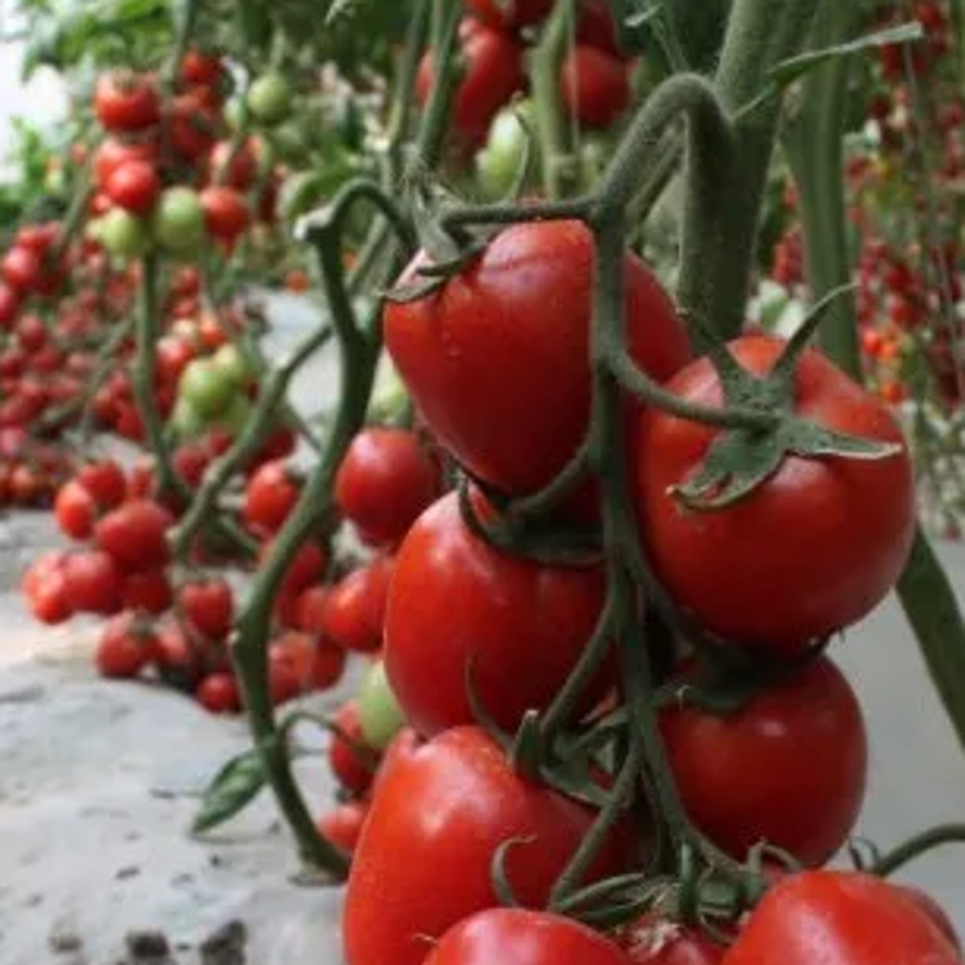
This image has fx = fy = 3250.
[request] Set the gripper width for the oval plum tomato at [784, 520]: how wide is it? I need it in cm. Round it.
[reply] To fit around the oval plum tomato at [784, 520], the fingers should spread 5 centimeters.
[request] Set the gripper width for the tomato calyx at [765, 425]: how wide is it? I need it in cm. Round it.
[reply] To fit around the tomato calyx at [765, 425], the fingers should spread 4 centimeters.
[request] What distance is the tomato calyx at [765, 425] from the camera at? I need it in cm. Round it.
[reply] Relative to the camera, the tomato calyx at [765, 425] sits at a depth of 53 centimeters.
